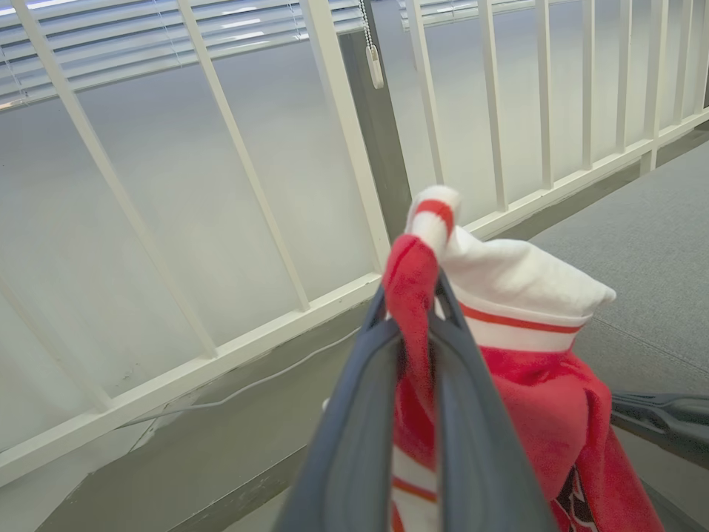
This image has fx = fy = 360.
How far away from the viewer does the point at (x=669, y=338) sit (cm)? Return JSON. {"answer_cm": 38.8}
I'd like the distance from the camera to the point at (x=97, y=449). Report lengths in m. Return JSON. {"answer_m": 0.827}
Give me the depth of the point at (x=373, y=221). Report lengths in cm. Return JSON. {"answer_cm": 78.5}
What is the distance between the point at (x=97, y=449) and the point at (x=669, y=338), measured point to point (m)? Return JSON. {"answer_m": 1.070}
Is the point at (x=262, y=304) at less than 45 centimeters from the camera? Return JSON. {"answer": false}
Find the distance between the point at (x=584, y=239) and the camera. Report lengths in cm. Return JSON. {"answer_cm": 57.0}
